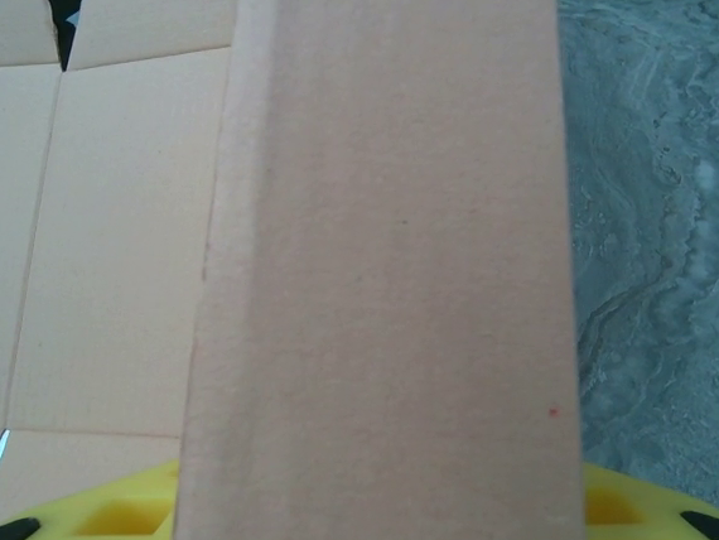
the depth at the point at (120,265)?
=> ~16.5cm
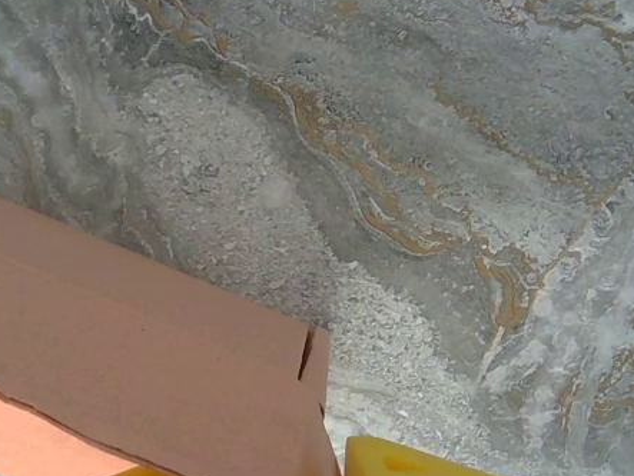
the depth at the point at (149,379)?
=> ~9.0cm
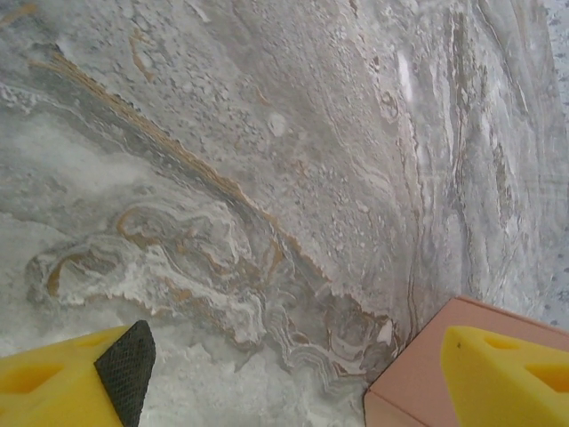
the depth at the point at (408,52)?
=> ~22.4cm
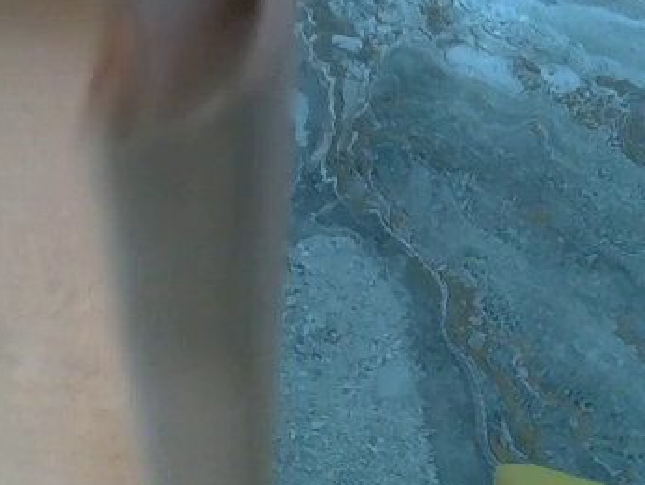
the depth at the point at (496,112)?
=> ~27.5cm
